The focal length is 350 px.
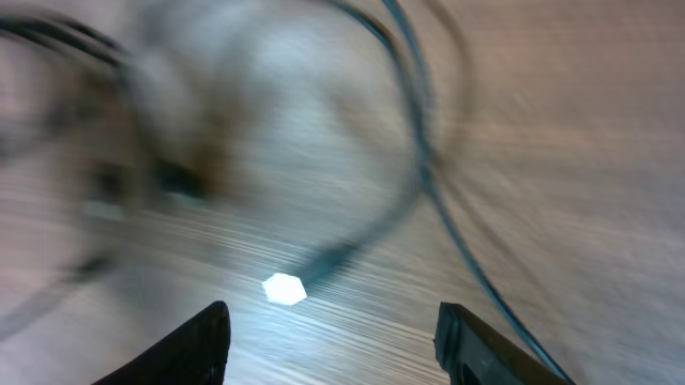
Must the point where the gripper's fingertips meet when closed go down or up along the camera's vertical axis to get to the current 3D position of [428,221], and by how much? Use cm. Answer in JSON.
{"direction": "up", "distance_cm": 2.2}

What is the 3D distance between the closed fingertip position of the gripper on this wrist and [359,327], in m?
0.080

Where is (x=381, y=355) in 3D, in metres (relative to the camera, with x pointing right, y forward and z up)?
(0.020, 0.165, -0.078)

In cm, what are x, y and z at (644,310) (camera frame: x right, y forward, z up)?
(10.8, 12.1, -4.2)

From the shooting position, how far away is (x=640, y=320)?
122mm

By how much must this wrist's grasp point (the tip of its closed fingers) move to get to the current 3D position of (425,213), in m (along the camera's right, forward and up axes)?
(0.037, 0.054, 0.026)

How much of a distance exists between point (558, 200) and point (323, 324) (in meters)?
0.120

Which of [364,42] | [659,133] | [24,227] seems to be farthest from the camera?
[24,227]

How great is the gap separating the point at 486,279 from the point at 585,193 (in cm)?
4.9

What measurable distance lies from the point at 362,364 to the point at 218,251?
99 mm

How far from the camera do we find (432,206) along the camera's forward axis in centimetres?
14.7

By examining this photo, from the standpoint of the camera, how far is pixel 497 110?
0.437 feet

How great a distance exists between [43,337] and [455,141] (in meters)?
0.360

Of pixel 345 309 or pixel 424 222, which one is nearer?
pixel 424 222

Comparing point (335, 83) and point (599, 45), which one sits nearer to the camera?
point (599, 45)

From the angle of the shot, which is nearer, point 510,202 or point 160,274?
point 510,202

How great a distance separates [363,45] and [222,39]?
80 mm

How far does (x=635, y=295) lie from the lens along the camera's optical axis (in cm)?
12.2

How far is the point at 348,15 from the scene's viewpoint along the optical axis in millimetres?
153

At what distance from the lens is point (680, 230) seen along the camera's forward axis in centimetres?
11.5

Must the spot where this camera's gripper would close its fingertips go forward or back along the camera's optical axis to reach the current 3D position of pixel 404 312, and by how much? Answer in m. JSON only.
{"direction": "forward", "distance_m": 0.063}

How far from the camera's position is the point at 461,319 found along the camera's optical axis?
3.26 inches

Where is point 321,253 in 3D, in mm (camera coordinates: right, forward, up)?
(-9, 172, -31)

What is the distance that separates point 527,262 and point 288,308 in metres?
0.116

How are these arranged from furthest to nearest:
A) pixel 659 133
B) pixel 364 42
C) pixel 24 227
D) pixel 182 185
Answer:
pixel 24 227, pixel 182 185, pixel 364 42, pixel 659 133

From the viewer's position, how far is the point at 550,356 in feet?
0.443

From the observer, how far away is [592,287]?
0.416 ft
